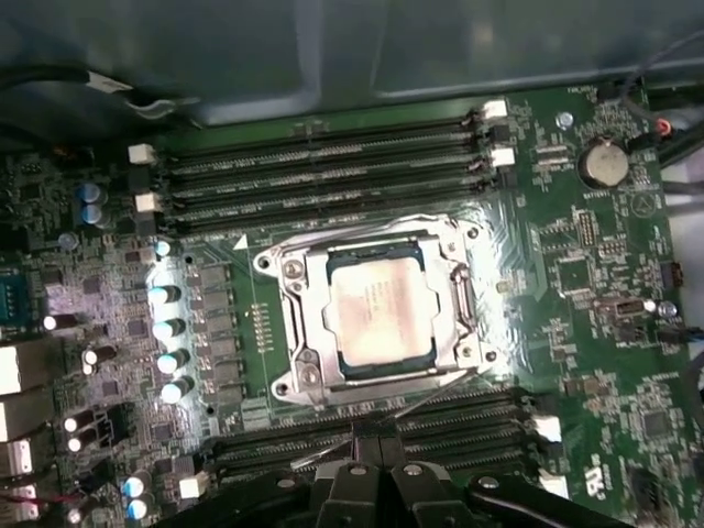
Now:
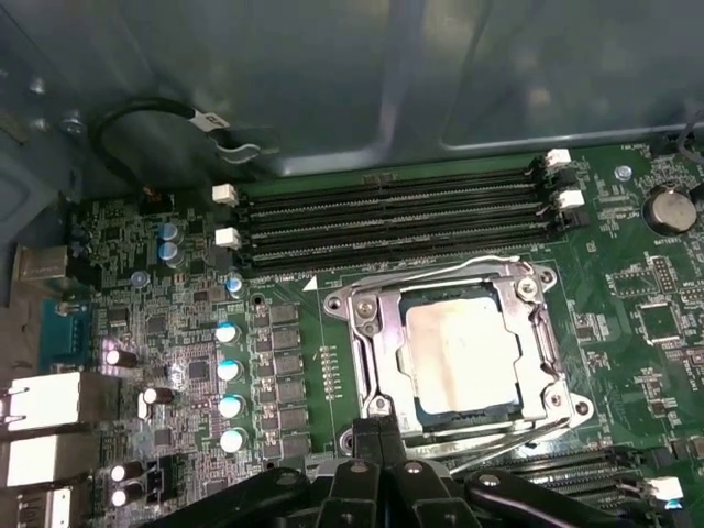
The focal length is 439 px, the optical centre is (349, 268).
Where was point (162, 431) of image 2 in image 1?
[109, 383]
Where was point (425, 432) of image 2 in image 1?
[347, 381]
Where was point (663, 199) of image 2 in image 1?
[598, 153]
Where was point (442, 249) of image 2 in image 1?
[372, 205]
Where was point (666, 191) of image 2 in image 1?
[602, 144]
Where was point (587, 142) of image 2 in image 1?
[533, 84]
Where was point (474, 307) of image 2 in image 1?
[399, 267]
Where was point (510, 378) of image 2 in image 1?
[427, 333]
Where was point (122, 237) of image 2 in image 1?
[43, 195]
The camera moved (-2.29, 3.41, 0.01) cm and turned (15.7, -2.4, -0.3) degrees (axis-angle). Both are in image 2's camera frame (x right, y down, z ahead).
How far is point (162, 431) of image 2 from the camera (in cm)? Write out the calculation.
Same point in image 1: (109, 383)
Lens distortion: small
Corrected for the turn = (109, 383) rotated by (-15.7, 2.4, 0.3) degrees = (105, 519)
Shift in y = 519 − 431 = 88 px
Pixels from centre = 519 − 268 = 251 px
Depth = (focal length × move down − pixels from centre × move ahead) / shift = (439 × 3.41 − 251 × 0.01) / 88 = (1496.99 − 2.51) / 88 = 1494.48 / 88 = 17.0 cm
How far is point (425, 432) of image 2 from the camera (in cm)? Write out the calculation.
Same point in image 1: (347, 381)
Lens distortion: small
Corrected for the turn = (347, 381) rotated by (-15.7, 2.4, 0.3) degrees = (365, 523)
Shift in y = 523 − 432 = 91 px
Pixels from centre = 523 − 268 = 255 px
Depth = (focal length × move down − pixels from centre × move ahead) / shift = (439 × 3.41 − 255 × 0.01) / 91 = (1496.99 − 2.55) / 91 = 1494.44 / 91 = 16.4 cm
